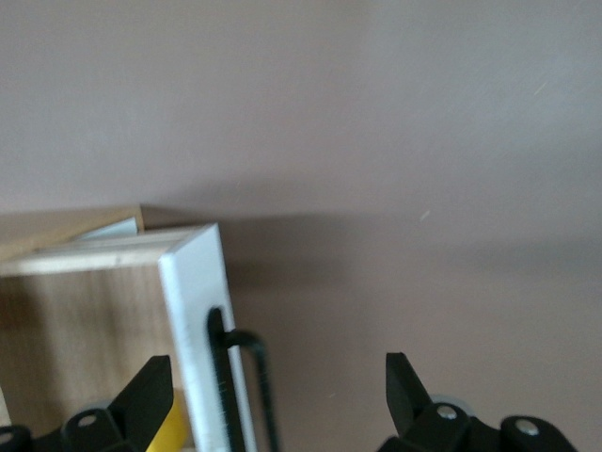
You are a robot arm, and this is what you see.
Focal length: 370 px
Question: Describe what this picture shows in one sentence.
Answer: A wooden box-like unit with a white front and a black handle stands at the left against a plain greyish wall, with something yellow partly in view and two black gripper fingers at the bottom.

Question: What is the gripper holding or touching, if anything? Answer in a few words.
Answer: Nothing that can be seen.

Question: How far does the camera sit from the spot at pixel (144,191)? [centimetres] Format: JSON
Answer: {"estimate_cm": 40.1}

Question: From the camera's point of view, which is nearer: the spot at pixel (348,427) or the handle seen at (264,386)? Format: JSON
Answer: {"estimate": "handle seen at (264,386)"}

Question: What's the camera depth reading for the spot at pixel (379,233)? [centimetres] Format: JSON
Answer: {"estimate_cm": 37.7}

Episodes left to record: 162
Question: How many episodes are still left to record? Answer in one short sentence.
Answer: There are 162 episodes left to record.

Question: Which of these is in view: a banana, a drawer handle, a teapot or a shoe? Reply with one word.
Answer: Handle

